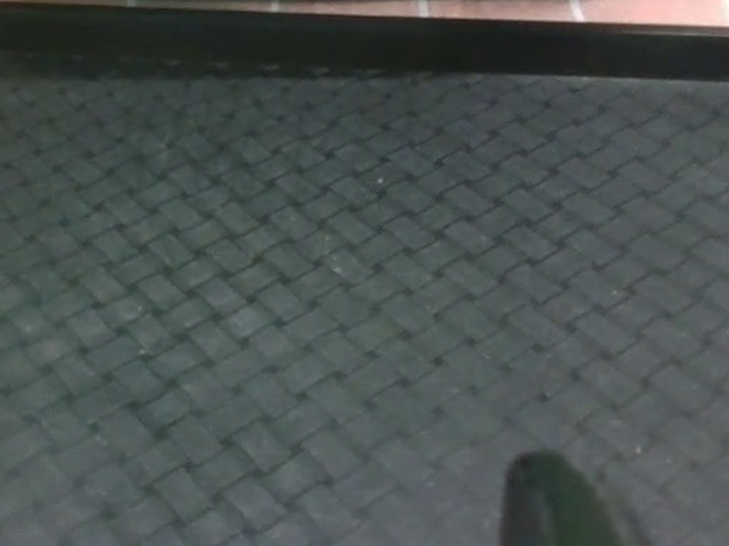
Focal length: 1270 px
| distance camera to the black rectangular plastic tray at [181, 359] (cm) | 30.7 |
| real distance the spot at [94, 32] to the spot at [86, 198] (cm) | 7.5 |
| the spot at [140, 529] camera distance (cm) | 27.2 |
